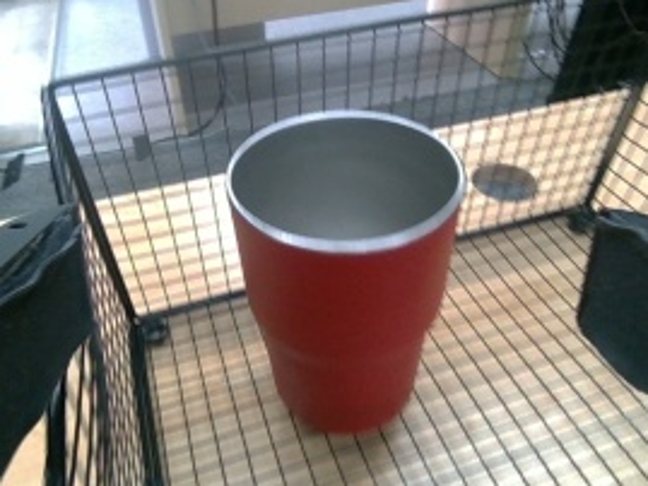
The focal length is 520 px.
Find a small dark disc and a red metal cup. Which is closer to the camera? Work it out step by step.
Small dark disc: at (504, 181), depth ≈ 40.8 cm
Red metal cup: at (336, 220), depth ≈ 24.9 cm
Compare the depths: 24.9 < 40.8
Closer: red metal cup
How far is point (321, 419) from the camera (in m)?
0.24
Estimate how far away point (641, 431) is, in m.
0.25
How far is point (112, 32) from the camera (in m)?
2.31
